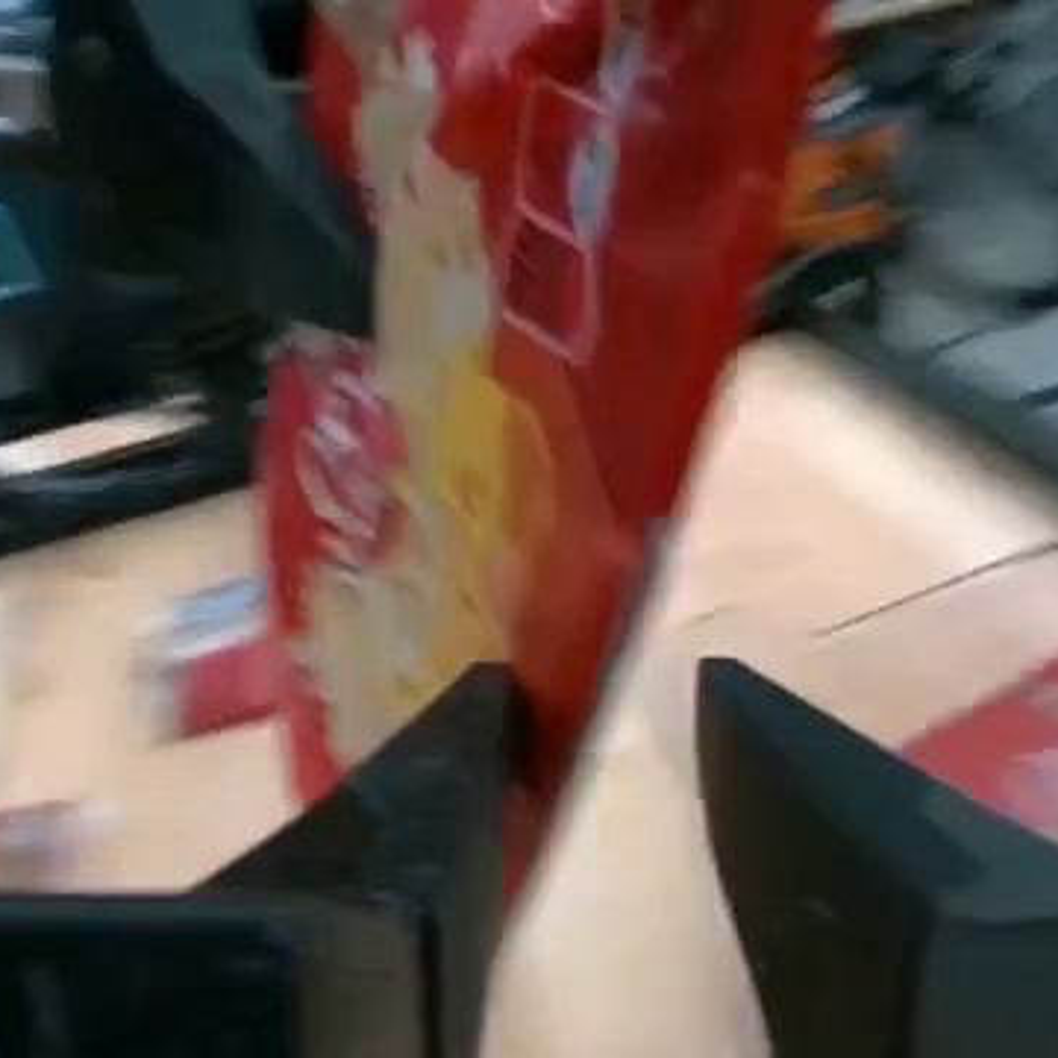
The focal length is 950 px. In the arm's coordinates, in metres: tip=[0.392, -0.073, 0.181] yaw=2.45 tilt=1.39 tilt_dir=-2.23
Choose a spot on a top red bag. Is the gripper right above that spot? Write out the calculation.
Top red bag: pixel (556, 133)
Going straight down, the gripper lands at: (597, 695)
Error right in the image ≈ 0.005 m (measured parallel to the ground, though from here the point appears left of the landing spot)
Error up in the image ≈ 0.019 m
Image right, in the arm's axes = (cos(yaw), sin(yaw)) = (cos(2.45), sin(2.45)) = (-0.770, 0.638)
Image up, in the arm's axes = (-sin(yaw), cos(yaw)) = (-0.638, -0.770)
Move = error right × image right + error up × image up = 0.005 × (-0.770, 0.638) + 0.019 × (-0.638, -0.770) = (-0.016, -0.011) m
New position = tip + move = (0.392, -0.073) + (-0.016, -0.011) = (0.376, -0.084) m
Length of the move = √((-0.016)² + (-0.011)²) = 0.019 m
Lined up (within 0.02 m)? 0.019 < 0.02, so yes
